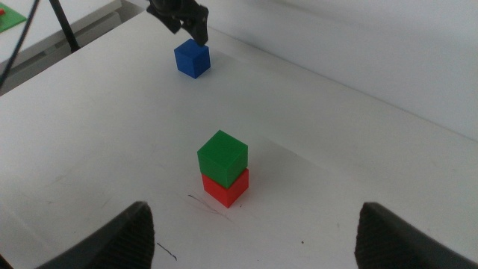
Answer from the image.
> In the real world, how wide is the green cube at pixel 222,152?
6.8 cm.
